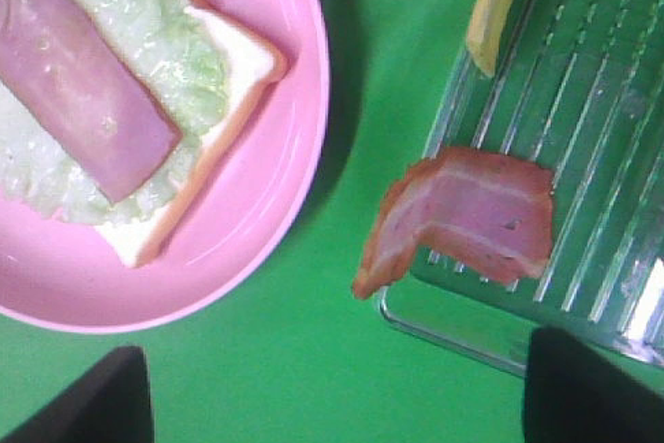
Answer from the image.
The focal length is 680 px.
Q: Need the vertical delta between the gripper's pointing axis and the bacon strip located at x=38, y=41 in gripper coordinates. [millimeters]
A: up 38
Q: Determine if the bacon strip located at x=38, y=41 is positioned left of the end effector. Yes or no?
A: yes
